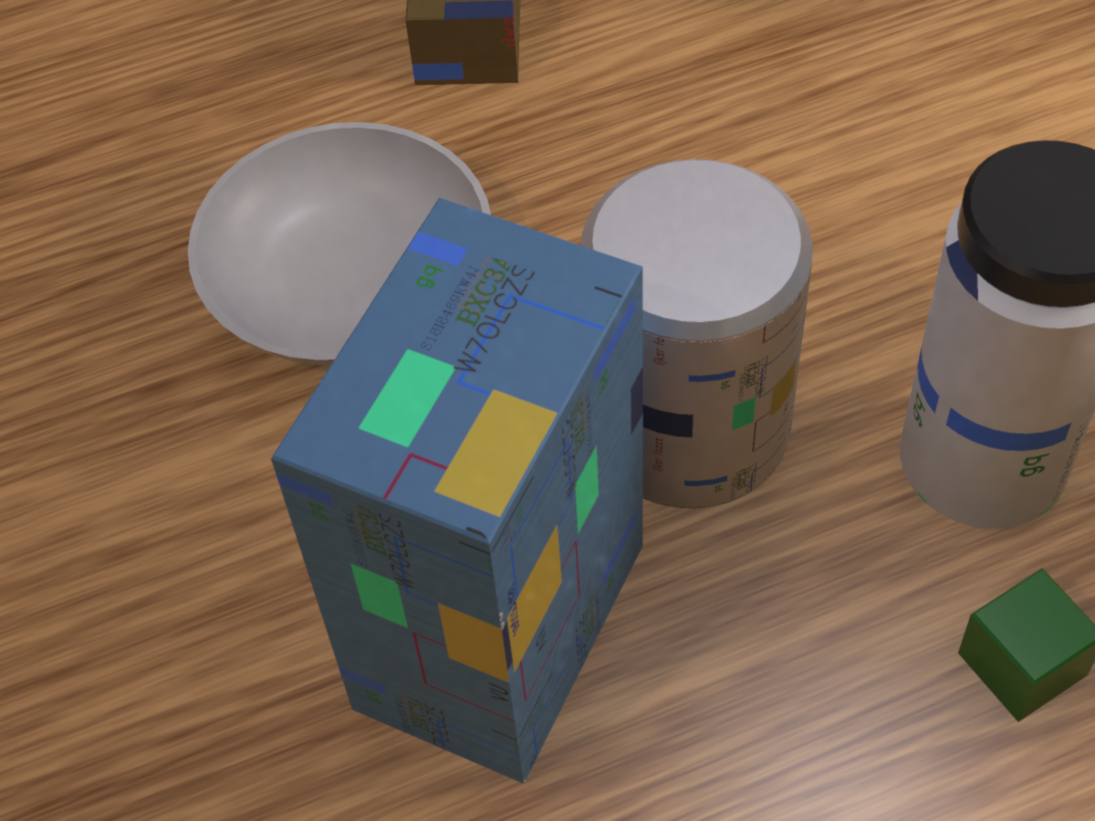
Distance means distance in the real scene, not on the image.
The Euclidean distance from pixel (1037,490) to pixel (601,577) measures 15.2 centimetres.
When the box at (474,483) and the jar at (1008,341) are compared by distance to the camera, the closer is the box.
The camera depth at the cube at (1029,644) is 57.3 centimetres.
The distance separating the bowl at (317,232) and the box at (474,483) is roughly 27.8 centimetres.
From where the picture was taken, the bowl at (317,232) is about 71.5 centimetres away.
